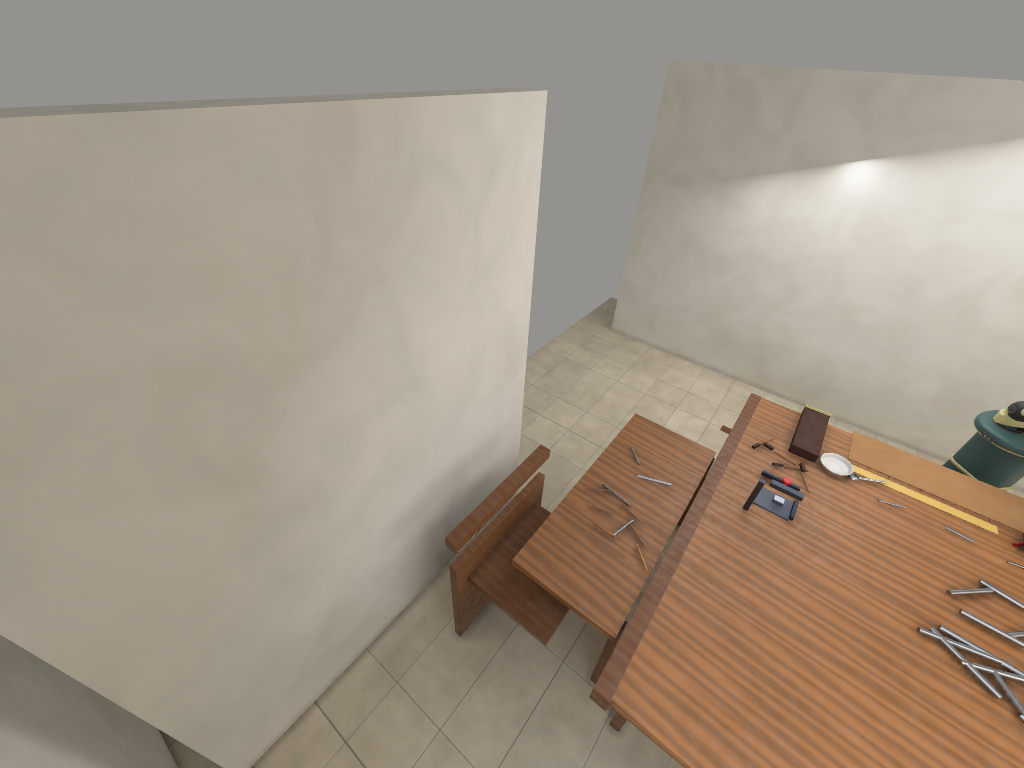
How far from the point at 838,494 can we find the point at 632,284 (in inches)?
109.94

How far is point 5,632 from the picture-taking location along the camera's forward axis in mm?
925

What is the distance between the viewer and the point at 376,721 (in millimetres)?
2003

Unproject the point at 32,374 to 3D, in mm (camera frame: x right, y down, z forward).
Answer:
(-892, -18, 790)

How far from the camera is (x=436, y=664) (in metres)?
2.20

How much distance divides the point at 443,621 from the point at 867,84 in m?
4.28

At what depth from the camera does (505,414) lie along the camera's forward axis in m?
2.42

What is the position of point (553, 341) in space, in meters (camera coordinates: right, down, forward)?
(0.458, -0.469, 4.692)

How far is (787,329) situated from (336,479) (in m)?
3.89

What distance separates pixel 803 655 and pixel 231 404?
2.18 m

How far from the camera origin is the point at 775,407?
282.6cm

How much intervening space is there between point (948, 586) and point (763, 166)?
2.97m

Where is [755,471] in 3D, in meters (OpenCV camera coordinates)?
(1.362, 0.490, 2.377)

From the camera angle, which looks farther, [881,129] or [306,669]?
[881,129]

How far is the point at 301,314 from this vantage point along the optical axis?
1169mm

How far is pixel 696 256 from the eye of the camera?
395.2 centimetres

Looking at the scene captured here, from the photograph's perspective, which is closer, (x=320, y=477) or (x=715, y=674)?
(x=320, y=477)

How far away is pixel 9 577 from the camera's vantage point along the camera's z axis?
2.919 ft

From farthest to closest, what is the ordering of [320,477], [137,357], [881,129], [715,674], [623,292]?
[623,292] > [881,129] > [715,674] > [320,477] > [137,357]

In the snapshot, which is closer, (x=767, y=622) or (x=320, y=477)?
(x=320, y=477)

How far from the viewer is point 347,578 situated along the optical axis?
6.077ft

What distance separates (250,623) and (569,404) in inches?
112.20

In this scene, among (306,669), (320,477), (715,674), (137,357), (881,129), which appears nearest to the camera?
(137,357)
